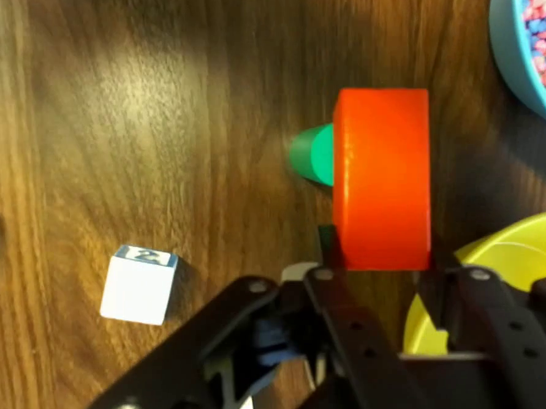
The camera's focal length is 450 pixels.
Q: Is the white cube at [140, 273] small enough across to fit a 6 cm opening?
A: yes
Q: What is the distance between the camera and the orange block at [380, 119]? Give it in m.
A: Looks like 0.148 m.
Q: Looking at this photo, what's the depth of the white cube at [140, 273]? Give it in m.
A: It's roughly 0.221 m from the lens.
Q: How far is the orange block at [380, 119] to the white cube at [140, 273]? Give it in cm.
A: The distance is about 14.1 cm.
